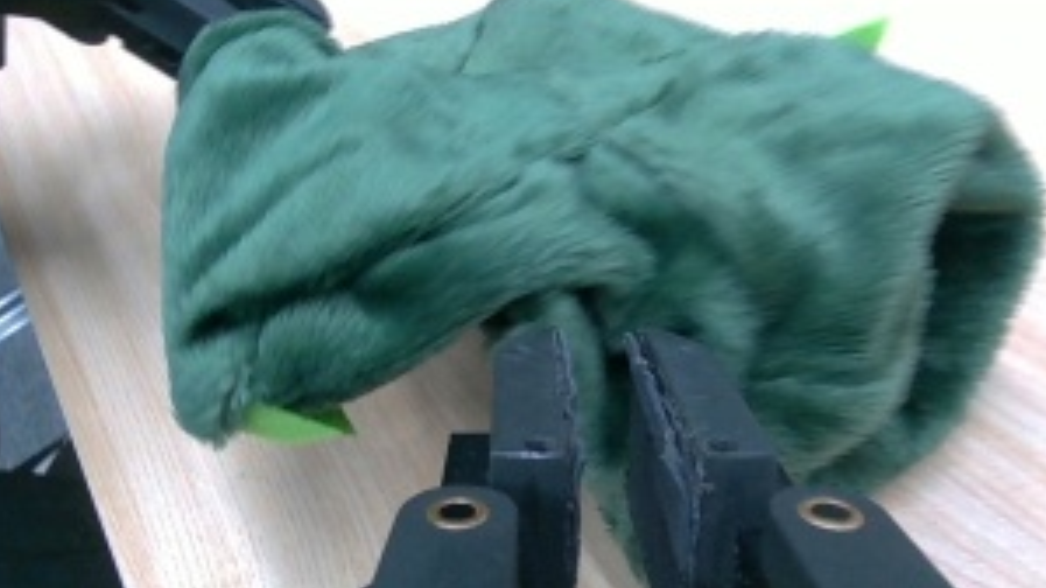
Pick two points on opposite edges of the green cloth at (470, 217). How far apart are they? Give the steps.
True size ≈ 16.4 cm
Endpoints: (164, 196), (1033, 258)
Size in the image = √((1033 - 164)² + (258 - 196)²) = 871 px
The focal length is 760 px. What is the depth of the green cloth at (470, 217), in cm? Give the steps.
Distance from the camera = focal length × true size / size in the image = 760 × 16.4 / 871 = 14.3 cm
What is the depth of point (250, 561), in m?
0.182
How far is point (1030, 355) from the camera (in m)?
0.172
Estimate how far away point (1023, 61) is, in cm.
22.5
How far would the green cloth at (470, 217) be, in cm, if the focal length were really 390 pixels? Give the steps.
Distance from the camera = focal length × true size / size in the image = 390 × 16.4 / 871 = 7.3 cm
